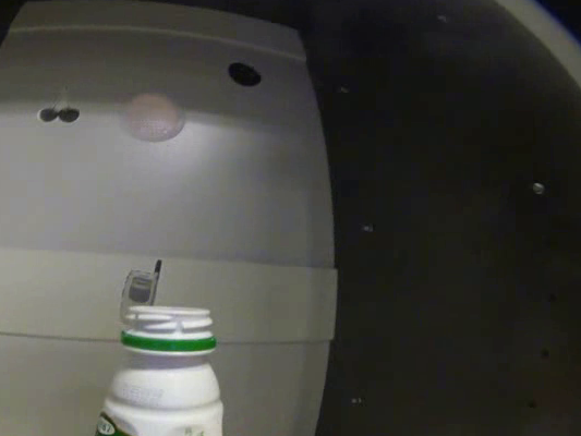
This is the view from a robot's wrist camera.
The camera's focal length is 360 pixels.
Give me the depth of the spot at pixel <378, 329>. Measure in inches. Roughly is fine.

10 inches.

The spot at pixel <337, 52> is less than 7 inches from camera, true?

No.

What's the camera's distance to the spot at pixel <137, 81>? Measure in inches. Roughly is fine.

11 inches.

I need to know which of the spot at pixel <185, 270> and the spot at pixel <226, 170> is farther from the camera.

The spot at pixel <226, 170>.

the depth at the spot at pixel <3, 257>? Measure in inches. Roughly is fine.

7 inches.

